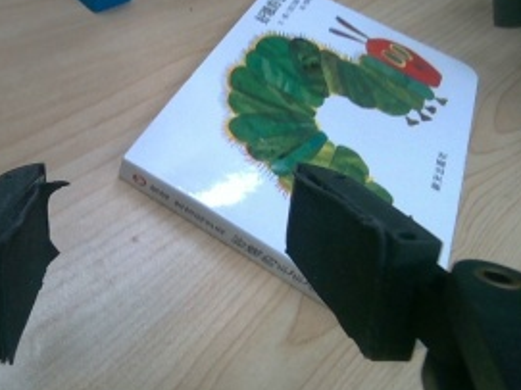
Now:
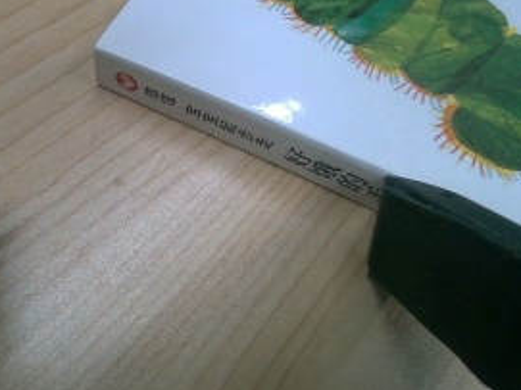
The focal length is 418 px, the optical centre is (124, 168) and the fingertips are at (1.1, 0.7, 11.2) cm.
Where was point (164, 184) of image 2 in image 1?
[161, 244]
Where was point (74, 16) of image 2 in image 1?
[110, 123]
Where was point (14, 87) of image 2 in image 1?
[69, 168]
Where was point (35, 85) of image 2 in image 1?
[82, 169]
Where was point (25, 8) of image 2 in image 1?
[78, 113]
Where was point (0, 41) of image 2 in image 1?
[61, 134]
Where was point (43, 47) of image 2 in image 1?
[89, 142]
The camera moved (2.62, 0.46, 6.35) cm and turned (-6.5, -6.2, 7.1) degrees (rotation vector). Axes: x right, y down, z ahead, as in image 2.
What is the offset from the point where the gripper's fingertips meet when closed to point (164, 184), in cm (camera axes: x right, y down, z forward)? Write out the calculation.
Match in image 1: (161, 244)
Lens distortion: small
Without the rotation = (161, 244) rotated by (6.5, 6.2, -7.1) degrees = (213, 189)
Shift in x = 213 − 164 = 49 px
Pixels from centre = 213 − 124 = 89 px
Depth = (focal length × move right − pixels from centre × move ahead) ÷ shift = (418 × 2.62 − 89 × 6.35) ÷ 49 = (1095.16 − 565.15) ÷ 49 = 530.01 ÷ 49 = 10.8 cm
Right of the camera = (x − centre x) × depth ÷ focal length = (164 − 124) × 10.8 ÷ 418 = 1.0 cm
Down from the camera = (y − centre y) × depth ÷ focal length = (184 − 168) × 10.8 ÷ 418 = 0.4 cm
From the fingertips = (right, down, depth) − fingertips = (1.0, 0.4, 10.8) − (1.1, 0.7, 11.2) = (-0.1, -0.3, -0.4) cm
Would closing now pinch that exact spot? yes
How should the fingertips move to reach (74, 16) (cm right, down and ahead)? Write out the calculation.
Match in image 1: (110, 123)
Lens distortion: small
Without the rotation = (110, 123) rotated by (6.5, 6.2, -7.1) degrees = (147, 73)
Shift in x = 147 − 74 = 73 px
Pixels from centre = 147 − 124 = 23 px
Depth = (focal length × move right − pixels from centre × move ahead) ÷ shift = (418 × 2.62 − 23 × 6.35) ÷ 73 = (1095.16 − 146.05) ÷ 73 = 949.11 ÷ 73 = 13.0 cm
Right of the camera = (x − centre x) × depth ÷ focal length = (74 − 124) × 13.0 ÷ 418 = -1.6 cm
Down from the camera = (y − centre y) × depth ÷ focal length = (16 − 168) × 13.0 ÷ 418 = -4.7 cm
From the fingertips = (right, down, depth) − fingertips = (-1.6, -4.7, 13.0) − (1.1, 0.7, 11.2) = (-2.7, -5.4, 1.8) cm
Would closing now pinch that exact spot? no
